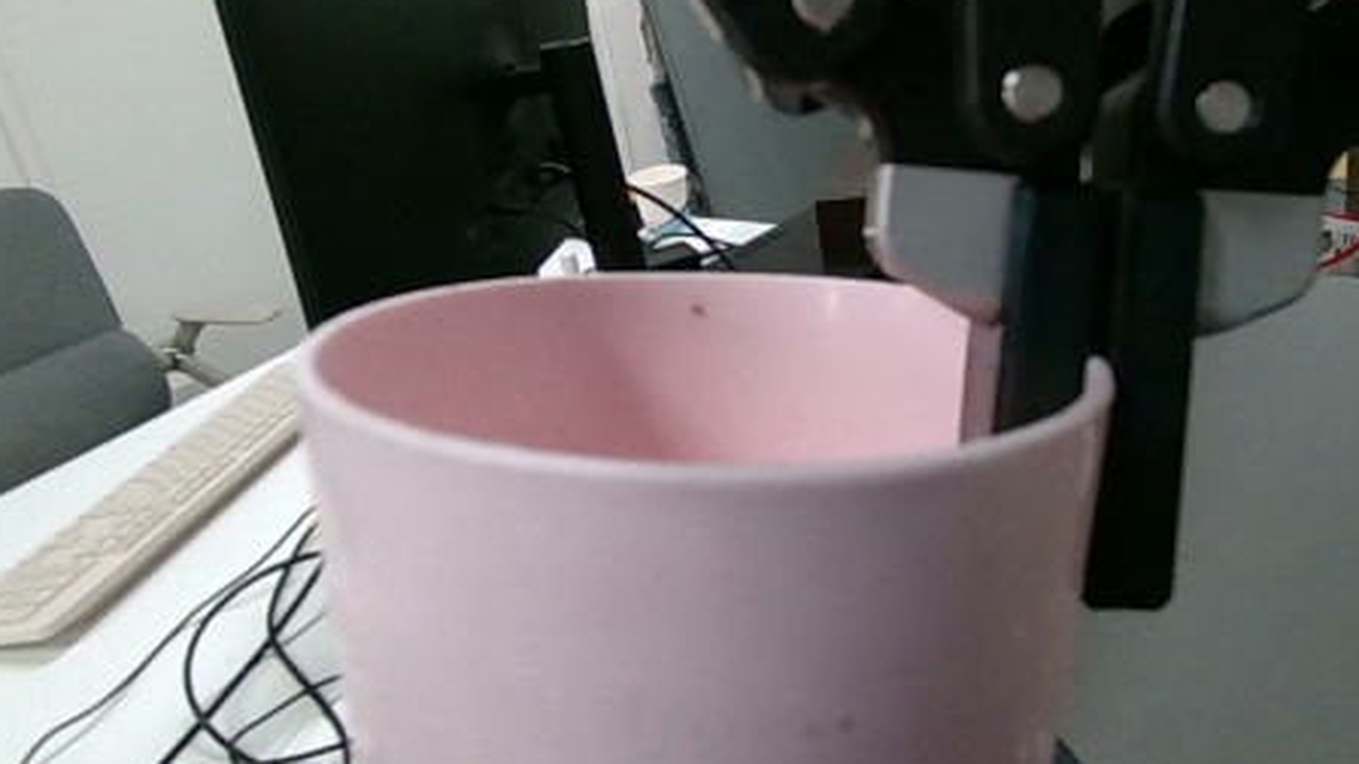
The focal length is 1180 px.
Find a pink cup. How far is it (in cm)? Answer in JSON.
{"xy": [702, 623], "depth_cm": 9.8}
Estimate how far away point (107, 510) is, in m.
0.982
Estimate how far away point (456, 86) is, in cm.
85.0
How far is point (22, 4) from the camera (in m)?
2.002
